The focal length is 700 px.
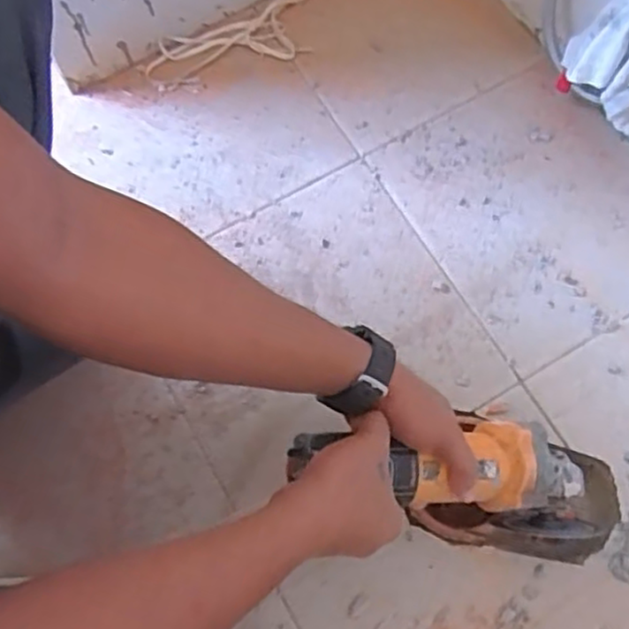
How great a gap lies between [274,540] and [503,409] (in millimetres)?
324

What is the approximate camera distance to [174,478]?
0.658 metres

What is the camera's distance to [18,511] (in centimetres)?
66.0

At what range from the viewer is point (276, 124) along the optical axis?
811 millimetres

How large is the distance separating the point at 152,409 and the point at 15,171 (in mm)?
368

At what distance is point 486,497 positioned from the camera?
1.846 ft

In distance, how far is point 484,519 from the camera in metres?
0.634

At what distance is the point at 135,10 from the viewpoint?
802 mm

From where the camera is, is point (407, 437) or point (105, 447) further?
point (105, 447)

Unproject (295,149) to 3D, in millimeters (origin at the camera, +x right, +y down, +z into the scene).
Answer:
(-20, -185, 795)

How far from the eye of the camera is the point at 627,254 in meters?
0.721

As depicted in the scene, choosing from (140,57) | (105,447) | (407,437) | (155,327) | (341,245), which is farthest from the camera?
(140,57)

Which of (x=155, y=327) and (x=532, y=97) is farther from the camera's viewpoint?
(x=532, y=97)

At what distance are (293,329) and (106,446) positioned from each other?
0.289 m

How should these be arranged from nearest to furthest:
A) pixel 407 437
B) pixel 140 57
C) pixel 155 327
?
1. pixel 155 327
2. pixel 407 437
3. pixel 140 57

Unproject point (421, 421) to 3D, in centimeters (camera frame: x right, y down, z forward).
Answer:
(8.2, 8.2, 52.0)

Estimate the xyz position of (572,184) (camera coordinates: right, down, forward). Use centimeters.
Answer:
(28.6, -14.3, 76.3)

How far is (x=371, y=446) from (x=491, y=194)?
38.3cm

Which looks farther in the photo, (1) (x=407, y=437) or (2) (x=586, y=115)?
(2) (x=586, y=115)

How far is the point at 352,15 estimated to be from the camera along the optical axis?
2.868 ft

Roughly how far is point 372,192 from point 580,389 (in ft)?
0.992

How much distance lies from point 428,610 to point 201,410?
279 mm

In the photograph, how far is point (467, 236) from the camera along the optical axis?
2.430 ft
